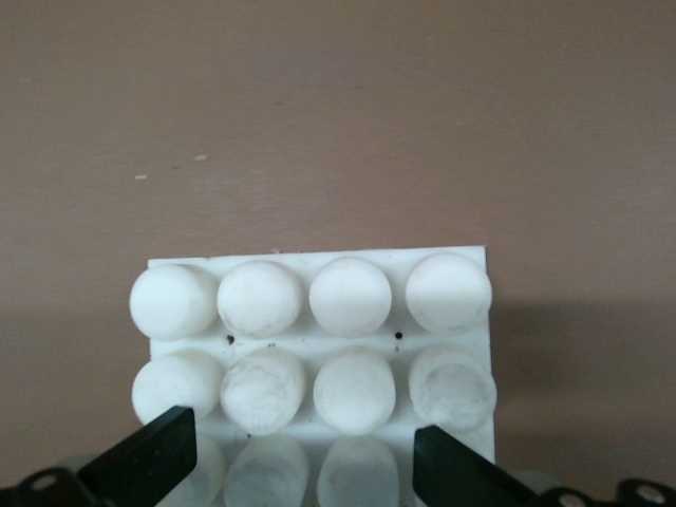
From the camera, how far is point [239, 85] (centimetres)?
Approximately 16.4cm.
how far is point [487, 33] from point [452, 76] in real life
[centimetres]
Approximately 2.1cm.
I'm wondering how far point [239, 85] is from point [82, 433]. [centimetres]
Approximately 15.4cm.
